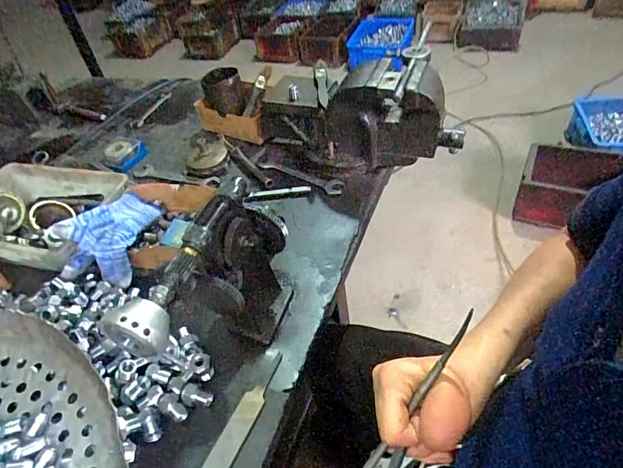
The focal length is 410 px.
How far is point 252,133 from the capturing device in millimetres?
782

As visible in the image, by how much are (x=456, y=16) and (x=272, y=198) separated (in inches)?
87.99

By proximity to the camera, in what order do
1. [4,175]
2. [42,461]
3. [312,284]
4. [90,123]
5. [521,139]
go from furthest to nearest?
[521,139] > [90,123] > [4,175] > [312,284] > [42,461]

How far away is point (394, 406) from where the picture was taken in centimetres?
28.6

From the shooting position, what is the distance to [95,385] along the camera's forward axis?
41.0cm

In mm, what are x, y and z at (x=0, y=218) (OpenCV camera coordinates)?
(-487, -25, 648)

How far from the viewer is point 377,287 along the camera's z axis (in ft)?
4.11

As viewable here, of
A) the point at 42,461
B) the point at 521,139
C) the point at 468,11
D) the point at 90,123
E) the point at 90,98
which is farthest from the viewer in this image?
the point at 468,11

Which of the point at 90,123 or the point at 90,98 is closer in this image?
the point at 90,123

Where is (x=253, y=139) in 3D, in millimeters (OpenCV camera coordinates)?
(-112, -182, 792)

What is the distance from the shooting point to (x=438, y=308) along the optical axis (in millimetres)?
1184

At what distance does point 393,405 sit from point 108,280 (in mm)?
441

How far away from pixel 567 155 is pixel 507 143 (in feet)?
0.94

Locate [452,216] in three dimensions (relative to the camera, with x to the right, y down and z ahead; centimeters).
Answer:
(49.2, -6.0, 144.2)

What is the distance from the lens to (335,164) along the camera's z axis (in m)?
0.70

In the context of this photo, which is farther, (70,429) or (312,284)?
(312,284)

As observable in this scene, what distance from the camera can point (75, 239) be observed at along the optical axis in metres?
0.56

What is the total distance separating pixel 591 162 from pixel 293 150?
1.10 meters

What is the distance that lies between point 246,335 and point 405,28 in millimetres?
2393

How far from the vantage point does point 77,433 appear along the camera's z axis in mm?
388

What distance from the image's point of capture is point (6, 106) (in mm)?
862

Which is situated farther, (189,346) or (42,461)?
(189,346)

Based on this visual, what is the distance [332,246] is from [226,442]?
0.951 ft
